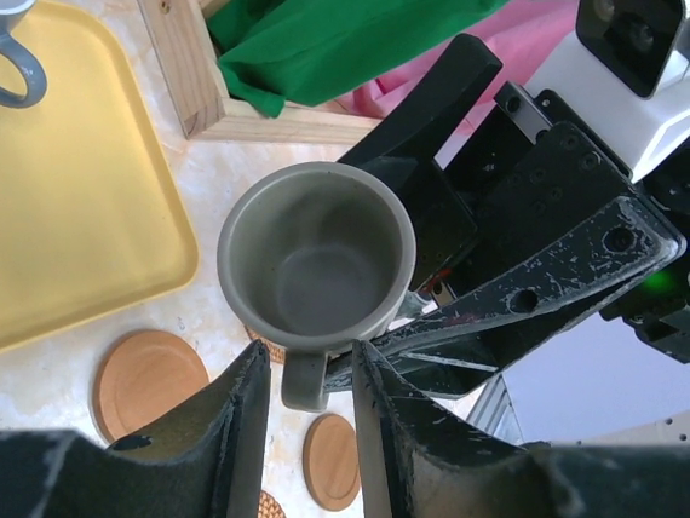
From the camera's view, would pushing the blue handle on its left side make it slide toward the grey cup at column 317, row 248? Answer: Yes.
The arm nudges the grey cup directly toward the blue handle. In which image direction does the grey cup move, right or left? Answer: Left.
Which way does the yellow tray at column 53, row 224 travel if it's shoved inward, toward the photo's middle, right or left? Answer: Right.
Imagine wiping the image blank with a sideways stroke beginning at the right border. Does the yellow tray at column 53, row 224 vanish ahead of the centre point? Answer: No.
